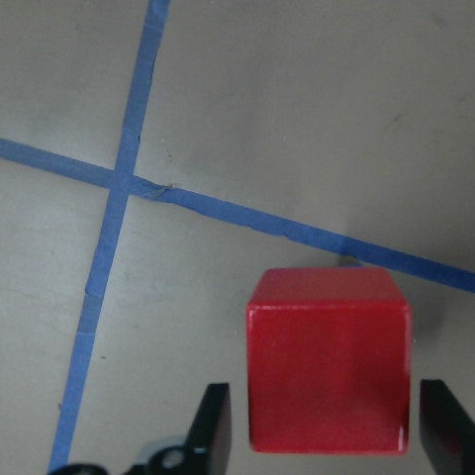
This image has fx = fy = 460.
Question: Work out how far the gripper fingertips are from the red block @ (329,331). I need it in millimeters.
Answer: 45 mm

